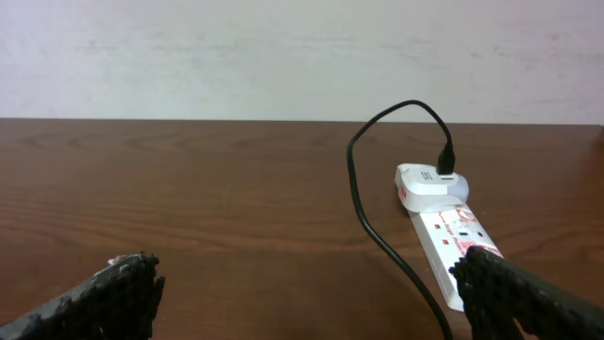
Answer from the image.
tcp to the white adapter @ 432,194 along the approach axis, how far I'd say 8.5 in.
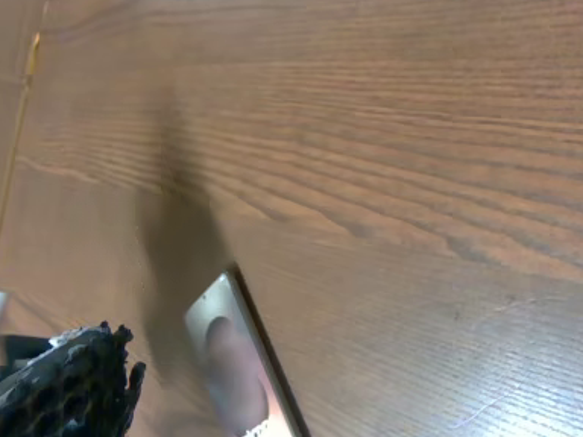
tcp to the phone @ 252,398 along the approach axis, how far I'd say 8.5 in.
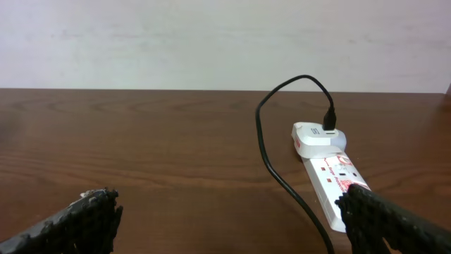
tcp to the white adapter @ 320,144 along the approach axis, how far I'd say 8.5 in.
